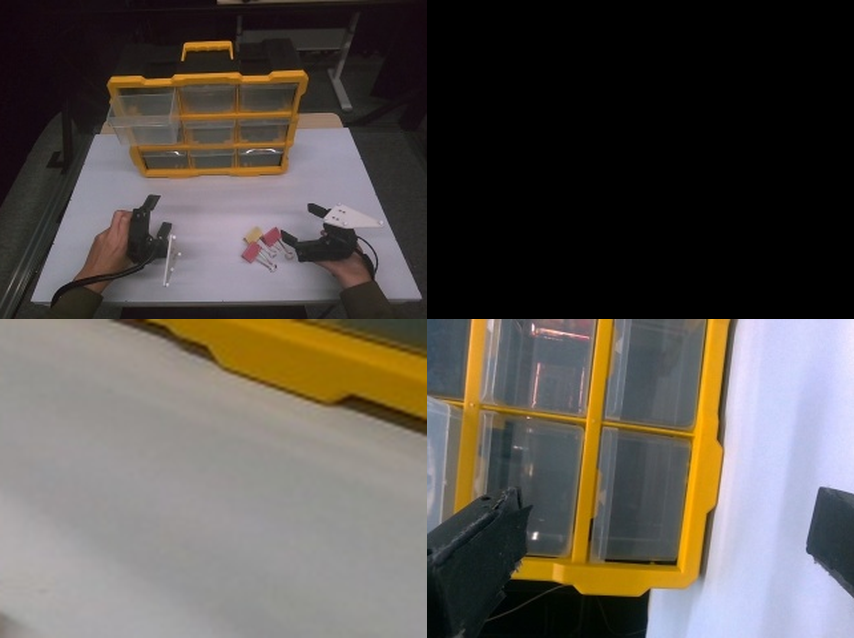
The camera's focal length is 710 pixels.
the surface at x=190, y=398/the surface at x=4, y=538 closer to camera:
the surface at x=4, y=538
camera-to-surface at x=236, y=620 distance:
202 millimetres
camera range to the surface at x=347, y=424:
279 millimetres
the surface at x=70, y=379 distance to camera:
299 millimetres
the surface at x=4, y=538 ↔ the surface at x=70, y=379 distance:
99 millimetres
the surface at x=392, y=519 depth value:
239 millimetres
